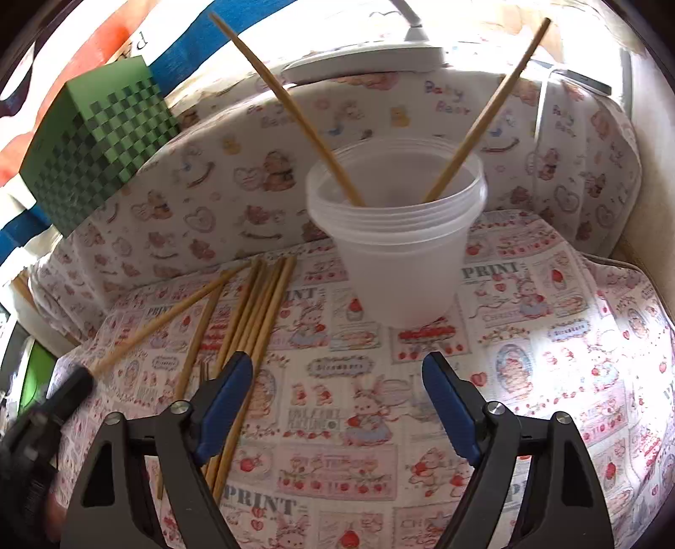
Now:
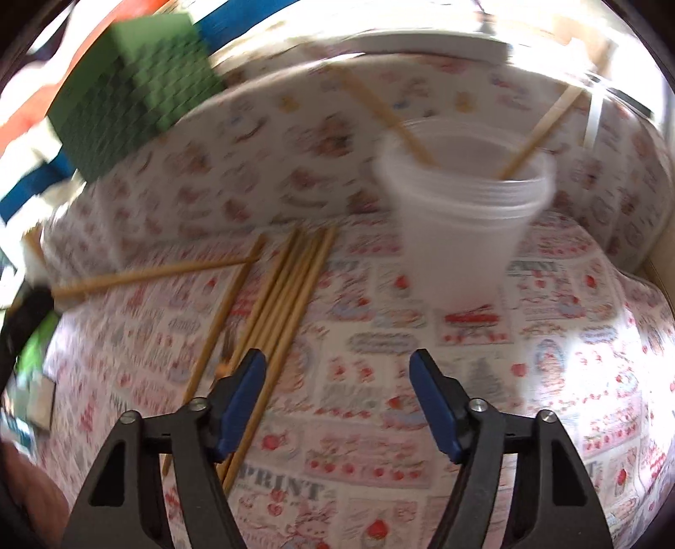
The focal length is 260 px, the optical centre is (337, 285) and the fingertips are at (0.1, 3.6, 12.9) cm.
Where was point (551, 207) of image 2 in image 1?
[509, 205]
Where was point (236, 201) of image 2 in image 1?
[199, 241]
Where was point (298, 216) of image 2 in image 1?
[258, 249]
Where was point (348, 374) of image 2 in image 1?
[309, 398]
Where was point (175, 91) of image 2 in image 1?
[132, 141]
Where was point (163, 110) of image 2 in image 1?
[123, 162]
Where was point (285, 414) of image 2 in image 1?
[256, 439]
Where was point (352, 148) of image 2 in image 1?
[295, 181]
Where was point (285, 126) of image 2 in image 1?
[231, 167]
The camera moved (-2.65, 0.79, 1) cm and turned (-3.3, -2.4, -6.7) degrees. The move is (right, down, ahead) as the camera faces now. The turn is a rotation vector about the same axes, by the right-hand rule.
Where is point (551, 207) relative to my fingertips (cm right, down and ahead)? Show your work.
Same point in image 1: (509, 205)
Lens distortion: too large to triangulate
Depth by eye ≈ 19.1 cm
Right of the camera ≈ 22.1 cm
Down from the camera ≈ -8.0 cm
From the fingertips = (right, down, depth) − fingertips = (22.1, -8.0, 19.1) − (0.1, 3.6, 12.9) = (22.0, -11.6, 6.2) cm
Would the fingertips close on that exact spot? no
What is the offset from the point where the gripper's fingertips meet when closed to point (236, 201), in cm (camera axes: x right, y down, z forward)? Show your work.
Same point in image 1: (199, 241)
Lens distortion: too large to triangulate
Depth by eye ≈ 24.1 cm
Right of the camera ≈ -10.4 cm
Down from the camera ≈ -8.6 cm
From the fingertips = (right, down, depth) − fingertips = (-10.4, -8.6, 24.1) − (0.1, 3.6, 12.9) = (-10.5, -12.2, 11.2) cm
Would the fingertips close on that exact spot? no
